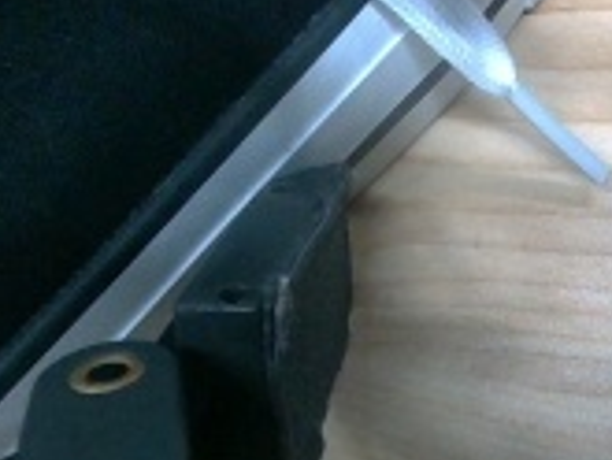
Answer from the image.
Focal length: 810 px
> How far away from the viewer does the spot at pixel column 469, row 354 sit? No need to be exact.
11 cm
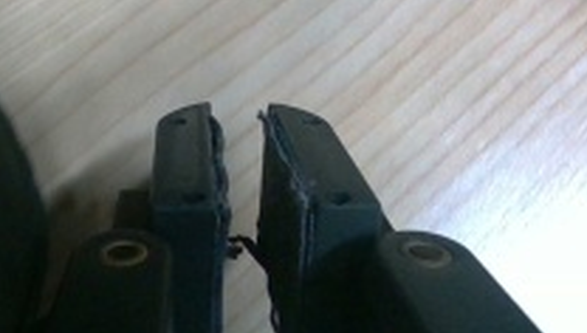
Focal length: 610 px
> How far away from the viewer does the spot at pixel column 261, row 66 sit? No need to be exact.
14 cm
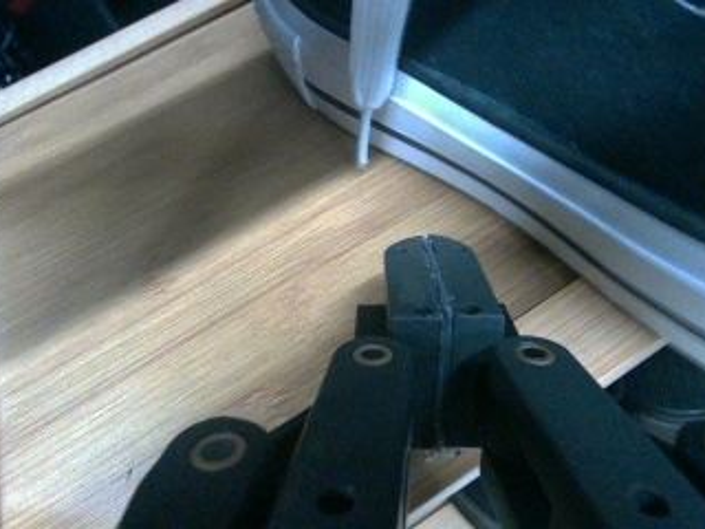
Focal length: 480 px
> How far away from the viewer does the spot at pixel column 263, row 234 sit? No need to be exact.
14 cm
